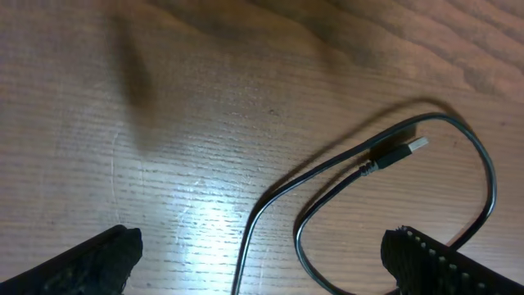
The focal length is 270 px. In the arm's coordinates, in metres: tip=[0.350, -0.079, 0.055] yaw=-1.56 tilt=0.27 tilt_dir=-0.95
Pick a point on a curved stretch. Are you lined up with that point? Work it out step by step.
Curved stretch: at (264, 201)
Where the gripper would land: (237, 173)
Error right in the picture ≈ 0.016 m
Error up in the picture ≈ -0.020 m
Picture right, in the arm's axes = (cos(yaw), sin(yaw)) = (cos(-1.56), sin(-1.56)) = (0.011, -1.000)
Picture up, in the arm's axes = (-sin(yaw), cos(yaw)) = (1.000, 0.011)
Move = error right × picture right + error up × picture up = 0.016 × (0.011, -1.000) + (-0.020) × (1.000, 0.011) = (-0.020, -0.016) m
Goal = tip + move = (0.350, -0.079) + (-0.020, -0.016) = (0.330, -0.095) m
Distance to move = √((-0.020)² + (-0.016)²) = 0.026 m
Lined up (within 0.02 m)? 0.026 ≥ 0.02, so no
